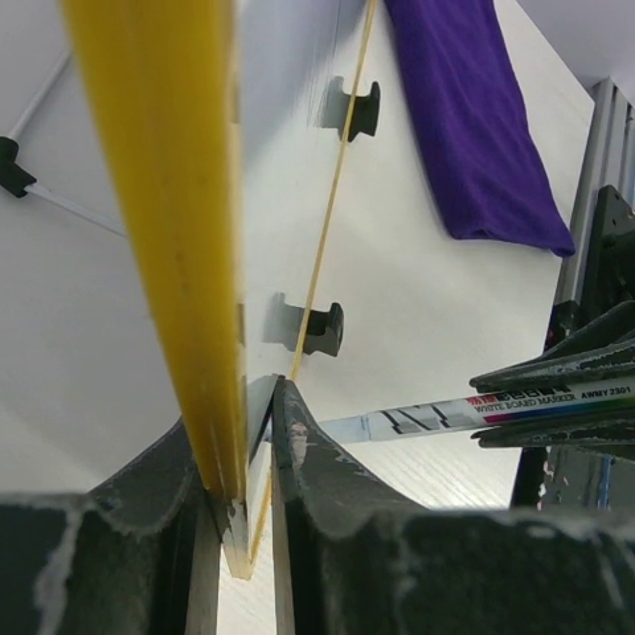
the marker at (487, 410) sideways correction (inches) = 2.9 to the right
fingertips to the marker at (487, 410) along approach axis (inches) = 0.3
